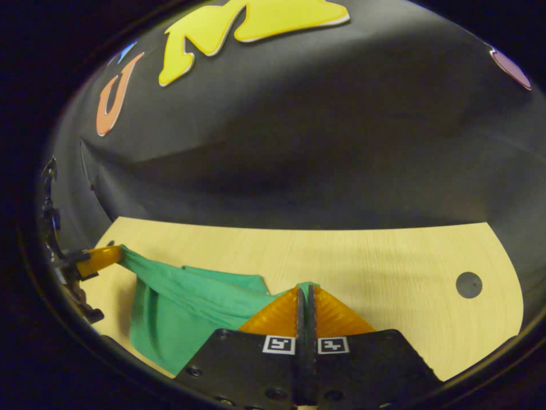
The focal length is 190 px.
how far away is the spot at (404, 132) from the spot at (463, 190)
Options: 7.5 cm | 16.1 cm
16.1 cm
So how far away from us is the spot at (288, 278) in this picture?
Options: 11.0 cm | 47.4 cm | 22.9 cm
22.9 cm
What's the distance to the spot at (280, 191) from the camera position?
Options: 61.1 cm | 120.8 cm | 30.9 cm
30.9 cm
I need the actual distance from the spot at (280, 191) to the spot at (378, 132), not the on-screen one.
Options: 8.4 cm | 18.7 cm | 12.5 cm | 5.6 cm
18.7 cm
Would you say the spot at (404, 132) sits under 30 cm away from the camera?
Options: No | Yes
Yes
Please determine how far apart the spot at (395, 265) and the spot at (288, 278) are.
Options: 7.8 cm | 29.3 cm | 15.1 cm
15.1 cm
